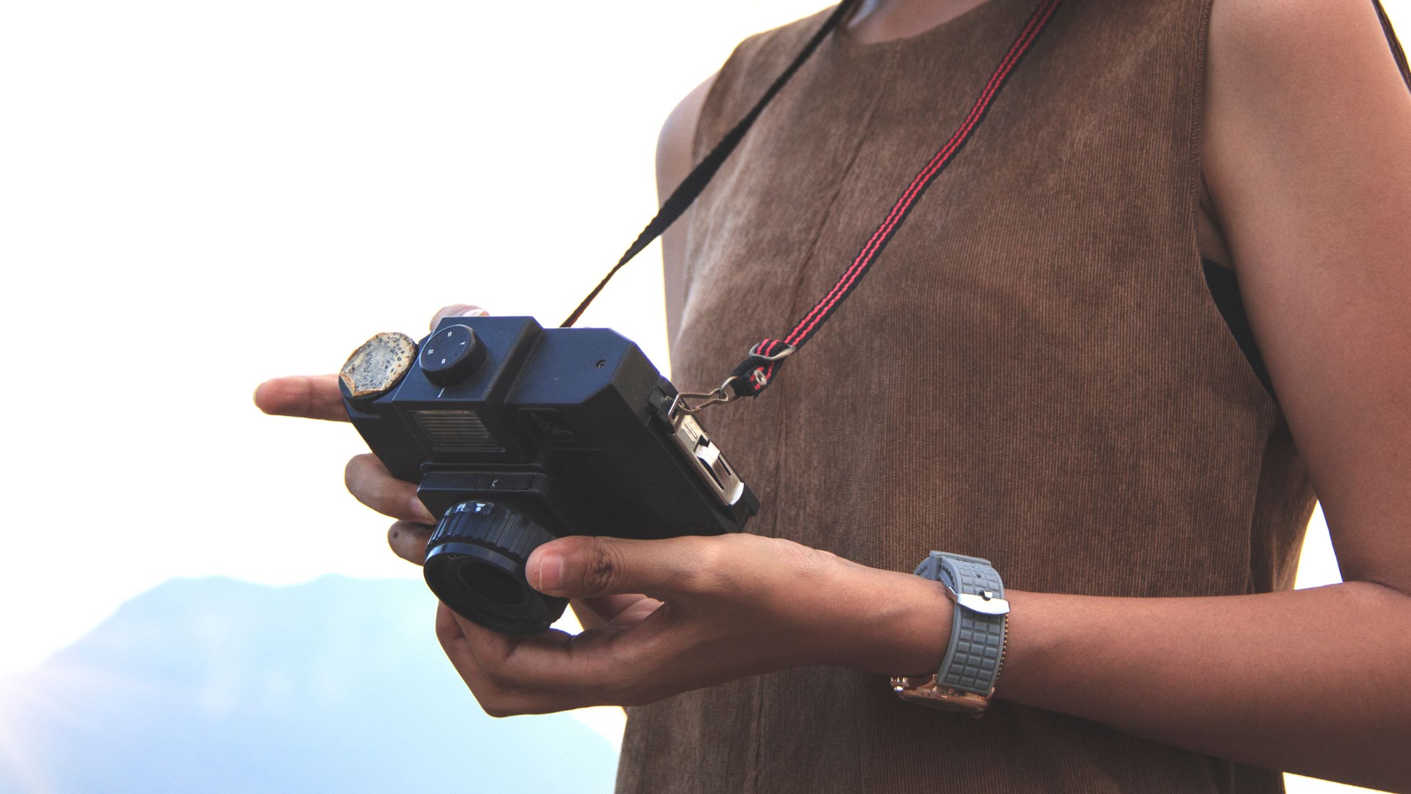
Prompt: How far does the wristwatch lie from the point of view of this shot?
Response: 44.7 centimetres.

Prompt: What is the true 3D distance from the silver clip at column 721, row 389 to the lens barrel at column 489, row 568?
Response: 9.1 centimetres.

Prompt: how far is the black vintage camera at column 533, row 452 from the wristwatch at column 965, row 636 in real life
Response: 14.2 centimetres.

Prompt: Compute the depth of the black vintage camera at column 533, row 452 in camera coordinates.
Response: 44.4 centimetres.

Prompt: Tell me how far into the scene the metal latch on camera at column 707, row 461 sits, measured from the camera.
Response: 44.3 centimetres.

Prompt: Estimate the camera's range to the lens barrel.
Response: 44.8 centimetres.

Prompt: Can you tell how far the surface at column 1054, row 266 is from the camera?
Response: 51.5 centimetres.

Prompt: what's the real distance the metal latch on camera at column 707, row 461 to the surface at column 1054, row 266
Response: 15.6 centimetres.

